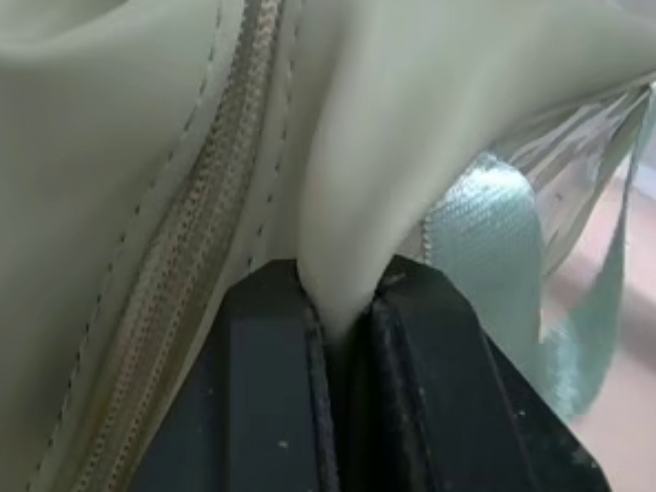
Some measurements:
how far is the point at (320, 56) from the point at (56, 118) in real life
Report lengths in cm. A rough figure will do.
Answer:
around 3cm
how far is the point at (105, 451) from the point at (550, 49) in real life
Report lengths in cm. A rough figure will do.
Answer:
around 7cm
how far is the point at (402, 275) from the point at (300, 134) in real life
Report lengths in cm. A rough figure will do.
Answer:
around 2cm
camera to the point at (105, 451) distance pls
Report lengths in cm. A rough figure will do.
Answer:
around 10cm
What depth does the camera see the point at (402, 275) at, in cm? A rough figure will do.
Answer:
around 9cm
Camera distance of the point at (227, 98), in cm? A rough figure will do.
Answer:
around 10cm
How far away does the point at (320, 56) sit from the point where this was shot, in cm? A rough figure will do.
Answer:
around 10cm
